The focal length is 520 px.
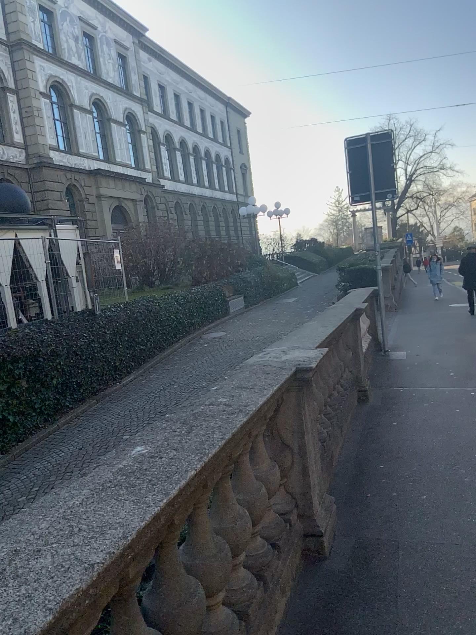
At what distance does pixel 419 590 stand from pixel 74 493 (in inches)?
77.2

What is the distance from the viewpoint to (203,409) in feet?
6.22

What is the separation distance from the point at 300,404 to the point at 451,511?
1235 mm

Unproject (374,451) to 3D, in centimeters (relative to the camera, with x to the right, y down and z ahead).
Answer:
(111, 114, 424)

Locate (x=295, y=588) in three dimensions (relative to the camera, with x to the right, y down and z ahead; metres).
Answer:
(0.28, 1.34, 2.55)

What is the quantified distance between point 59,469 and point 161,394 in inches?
30.7

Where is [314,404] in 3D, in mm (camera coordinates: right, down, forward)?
(534, 641, 3592)

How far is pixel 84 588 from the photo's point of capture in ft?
3.05

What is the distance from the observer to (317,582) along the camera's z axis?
258 cm

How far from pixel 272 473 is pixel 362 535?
77cm

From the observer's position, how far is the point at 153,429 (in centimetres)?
171

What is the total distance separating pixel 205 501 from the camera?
6.09 feet

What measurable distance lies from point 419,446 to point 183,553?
3.02m

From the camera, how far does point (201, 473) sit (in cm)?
149

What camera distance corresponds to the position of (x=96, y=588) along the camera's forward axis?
1015mm

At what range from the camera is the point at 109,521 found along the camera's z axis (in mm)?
1110

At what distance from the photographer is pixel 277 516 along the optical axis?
8.79 feet
